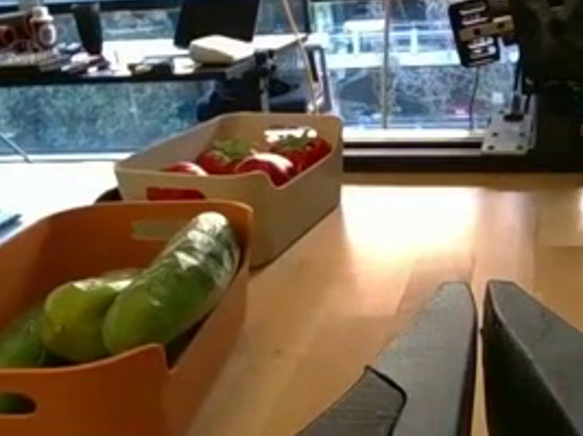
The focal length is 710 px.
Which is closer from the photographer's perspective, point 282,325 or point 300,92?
point 282,325

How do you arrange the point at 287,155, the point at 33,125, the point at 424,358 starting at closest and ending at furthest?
1. the point at 424,358
2. the point at 287,155
3. the point at 33,125

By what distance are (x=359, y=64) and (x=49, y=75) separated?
147.9 cm

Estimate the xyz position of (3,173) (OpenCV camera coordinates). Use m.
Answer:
(-1.578, -0.256, 4.278)

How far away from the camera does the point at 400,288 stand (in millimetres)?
519

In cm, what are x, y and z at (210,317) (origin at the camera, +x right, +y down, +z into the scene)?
(-4.3, 5.5, 41.3)

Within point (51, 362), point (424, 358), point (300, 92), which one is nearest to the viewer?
point (424, 358)

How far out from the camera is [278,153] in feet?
2.20

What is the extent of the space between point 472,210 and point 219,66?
5.459ft

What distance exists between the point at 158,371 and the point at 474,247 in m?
0.31

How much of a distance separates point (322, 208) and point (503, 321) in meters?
0.58

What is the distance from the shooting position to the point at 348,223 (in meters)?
0.65

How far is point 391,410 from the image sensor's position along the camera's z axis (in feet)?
0.21

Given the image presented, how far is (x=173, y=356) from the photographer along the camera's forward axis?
0.40 metres

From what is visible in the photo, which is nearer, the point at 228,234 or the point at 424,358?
the point at 424,358

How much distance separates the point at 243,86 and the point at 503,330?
2.38 metres

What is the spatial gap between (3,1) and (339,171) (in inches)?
137.07

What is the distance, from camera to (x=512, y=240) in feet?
1.87

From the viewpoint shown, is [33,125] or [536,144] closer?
[536,144]

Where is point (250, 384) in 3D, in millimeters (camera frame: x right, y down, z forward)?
(-22, 99, 433)

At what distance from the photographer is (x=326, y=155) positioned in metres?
0.69

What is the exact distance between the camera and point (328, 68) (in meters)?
3.42

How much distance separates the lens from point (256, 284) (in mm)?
560
